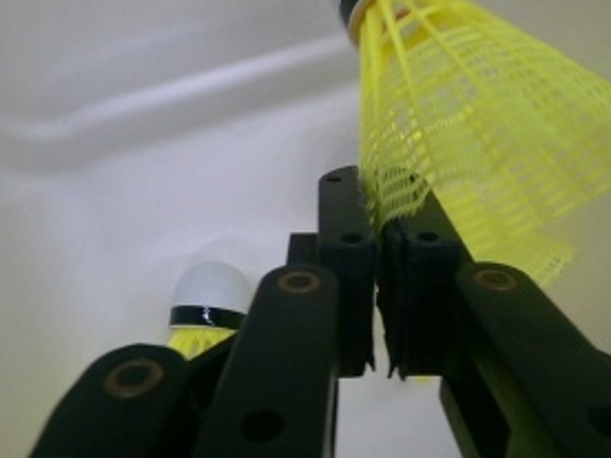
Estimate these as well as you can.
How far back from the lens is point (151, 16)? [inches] roughly 7.0in
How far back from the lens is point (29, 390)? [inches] roughly 7.1in
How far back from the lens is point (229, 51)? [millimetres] roughly 183mm
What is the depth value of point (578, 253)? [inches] roughly 7.6in
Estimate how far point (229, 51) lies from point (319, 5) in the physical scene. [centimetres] roughly 3.9cm
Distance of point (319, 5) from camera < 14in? yes
